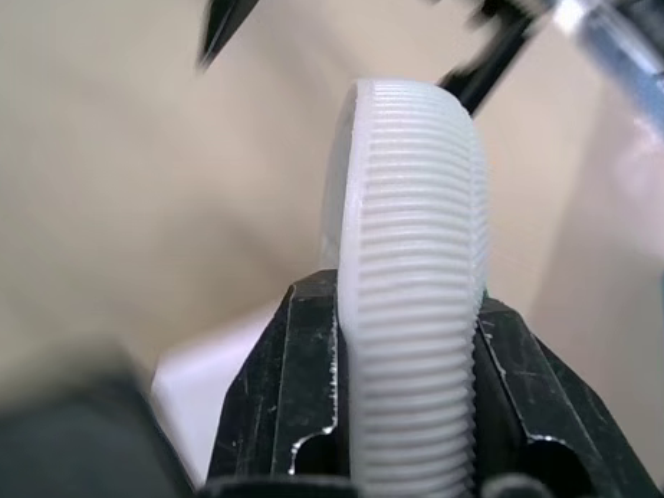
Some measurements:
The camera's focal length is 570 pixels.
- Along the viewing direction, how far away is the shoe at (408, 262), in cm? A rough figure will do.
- 7 centimeters
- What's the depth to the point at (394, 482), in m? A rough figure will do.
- 0.07 meters
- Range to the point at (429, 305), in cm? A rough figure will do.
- 7 centimeters
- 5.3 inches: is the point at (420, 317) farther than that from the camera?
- no
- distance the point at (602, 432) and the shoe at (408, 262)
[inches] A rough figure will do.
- 1 inch
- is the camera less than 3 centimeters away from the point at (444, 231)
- no
